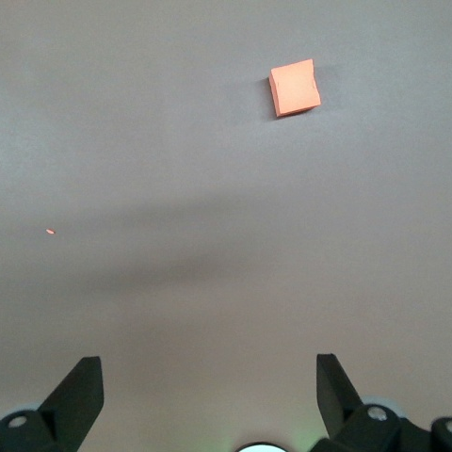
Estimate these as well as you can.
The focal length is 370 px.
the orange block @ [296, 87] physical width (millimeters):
65
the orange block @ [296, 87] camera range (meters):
0.527
